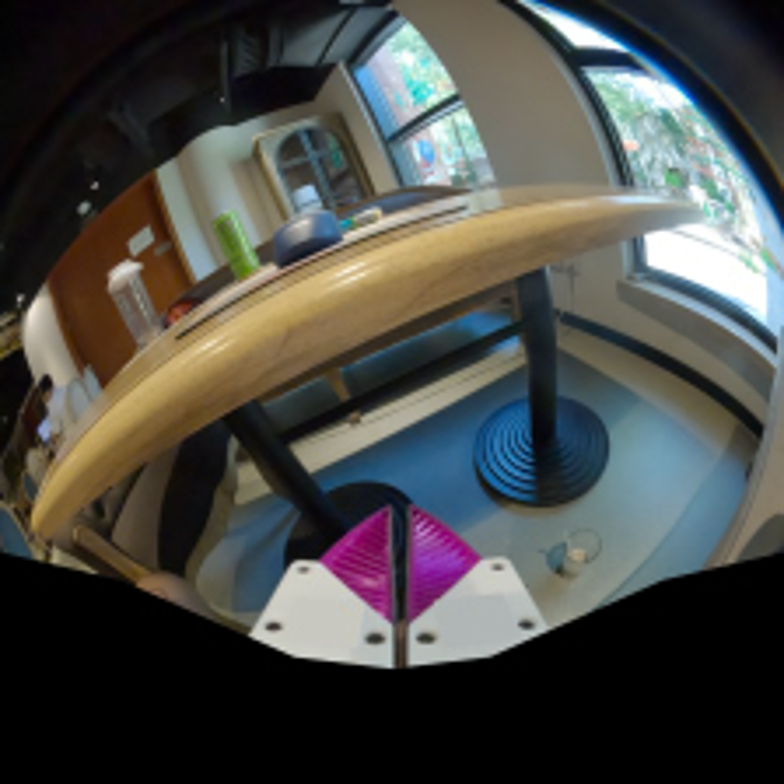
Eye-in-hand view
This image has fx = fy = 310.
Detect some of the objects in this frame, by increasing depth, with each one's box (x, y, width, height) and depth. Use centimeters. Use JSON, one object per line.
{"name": "dark blue bowl", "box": [273, 210, 70, 60], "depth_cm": 23.0}
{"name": "green can", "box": [214, 210, 45, 70], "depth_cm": 49.2}
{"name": "arched window mirror", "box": [256, 116, 115, 101], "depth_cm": 210.3}

